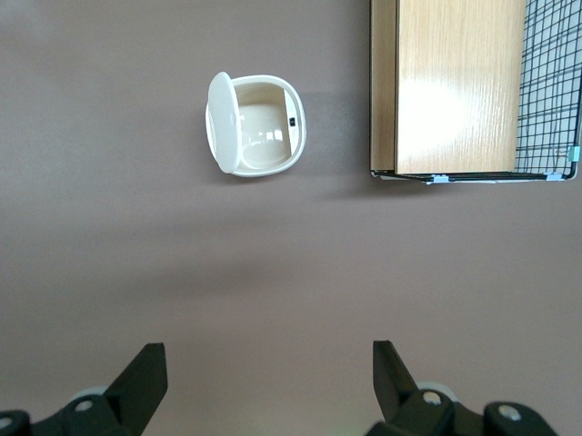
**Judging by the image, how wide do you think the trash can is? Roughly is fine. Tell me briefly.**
About 0.14m.

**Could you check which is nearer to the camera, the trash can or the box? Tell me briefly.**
The box is closer to the camera.

